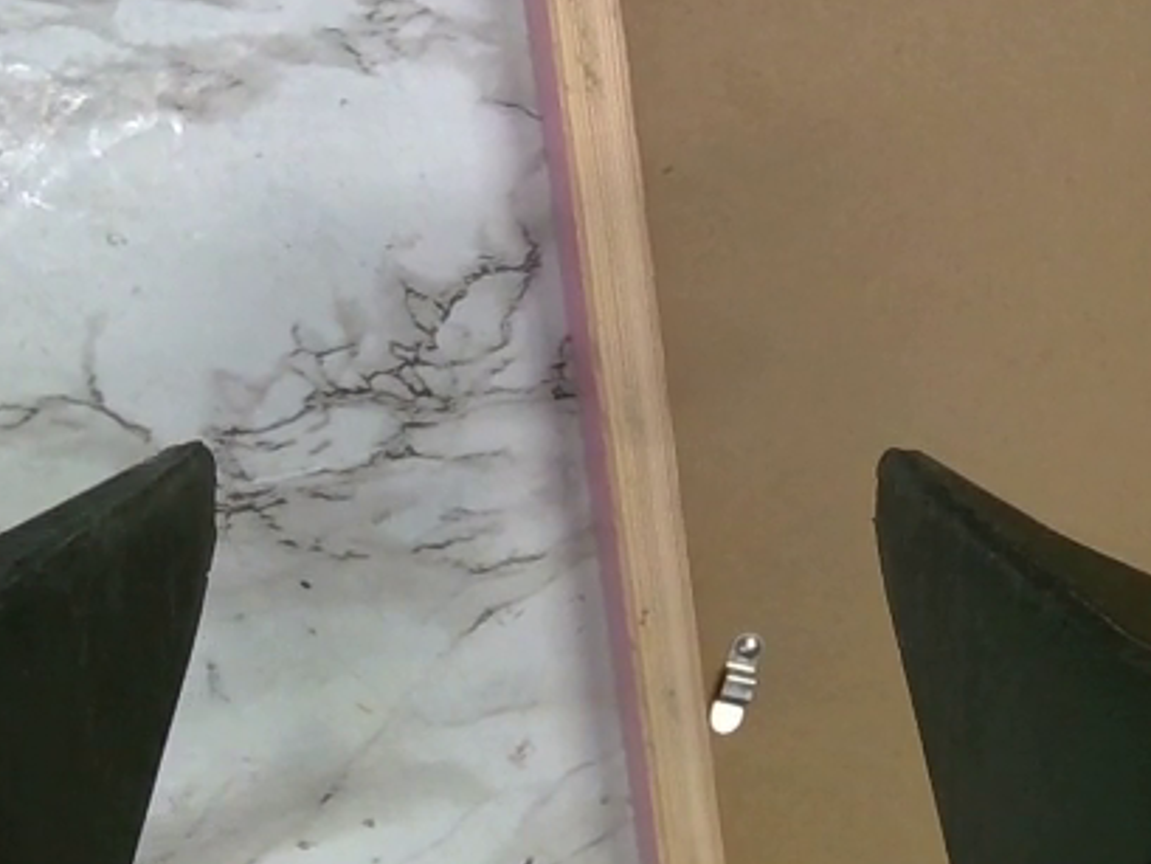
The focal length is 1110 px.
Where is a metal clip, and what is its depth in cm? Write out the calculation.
Pixel: (738, 685)
Opposite edges: (722, 732), (755, 633)
Size in pixels = sqrt((755 - 722)**2 + (732 - 633)**2) = 104 px
Real size ~ 2.4 cm
Distance = focal length * real size / size in pixels = 1110 * 2.4 / 104 = 25.6 cm
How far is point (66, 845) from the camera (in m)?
0.106
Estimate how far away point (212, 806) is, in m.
0.240
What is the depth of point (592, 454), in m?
0.251
